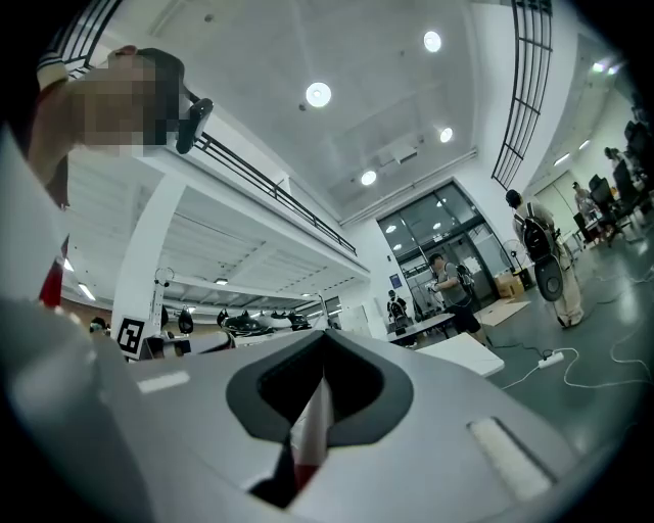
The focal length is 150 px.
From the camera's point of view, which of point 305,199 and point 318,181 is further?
point 318,181

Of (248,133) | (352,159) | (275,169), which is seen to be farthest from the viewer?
(352,159)

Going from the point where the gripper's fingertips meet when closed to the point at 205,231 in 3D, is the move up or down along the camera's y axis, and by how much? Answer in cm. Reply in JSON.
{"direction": "up", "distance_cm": 40.3}

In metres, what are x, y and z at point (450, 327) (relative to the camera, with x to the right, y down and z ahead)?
(3.382, 2.001, 3.437)

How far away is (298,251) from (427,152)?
242.34 inches

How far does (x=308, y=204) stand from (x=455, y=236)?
507.4 cm

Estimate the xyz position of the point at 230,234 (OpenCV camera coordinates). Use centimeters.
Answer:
(-147.9, -32.3, 207.7)

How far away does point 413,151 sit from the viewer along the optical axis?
12.387ft

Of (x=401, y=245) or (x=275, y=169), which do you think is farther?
(x=401, y=245)

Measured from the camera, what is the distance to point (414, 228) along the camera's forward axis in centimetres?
537.5

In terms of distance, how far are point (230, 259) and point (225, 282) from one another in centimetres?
45.1

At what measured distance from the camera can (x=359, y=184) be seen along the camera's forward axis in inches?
227.99

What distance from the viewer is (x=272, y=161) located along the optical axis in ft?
11.890

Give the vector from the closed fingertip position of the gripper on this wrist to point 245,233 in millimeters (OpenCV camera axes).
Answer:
(-1240, -391, 2030)

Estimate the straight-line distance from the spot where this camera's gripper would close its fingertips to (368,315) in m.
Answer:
4.990

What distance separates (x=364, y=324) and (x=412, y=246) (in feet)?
10.537

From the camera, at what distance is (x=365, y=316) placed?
461.4cm

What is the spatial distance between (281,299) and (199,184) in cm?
149.4

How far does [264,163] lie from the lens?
3604 mm

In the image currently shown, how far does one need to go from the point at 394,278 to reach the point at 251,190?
15.716 ft

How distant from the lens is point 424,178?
195.89 inches

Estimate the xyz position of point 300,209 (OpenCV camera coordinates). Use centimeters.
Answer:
(-70.3, -115.4, 374.3)

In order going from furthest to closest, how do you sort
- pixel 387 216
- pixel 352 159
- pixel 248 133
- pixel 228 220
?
pixel 387 216 > pixel 352 159 > pixel 248 133 > pixel 228 220

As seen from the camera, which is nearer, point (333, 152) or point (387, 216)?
point (333, 152)

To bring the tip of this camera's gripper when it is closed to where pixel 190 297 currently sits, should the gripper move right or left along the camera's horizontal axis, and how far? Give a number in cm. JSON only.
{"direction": "left", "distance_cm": 129.5}

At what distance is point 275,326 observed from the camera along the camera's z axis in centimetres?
142.5

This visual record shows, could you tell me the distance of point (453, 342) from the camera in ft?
2.540
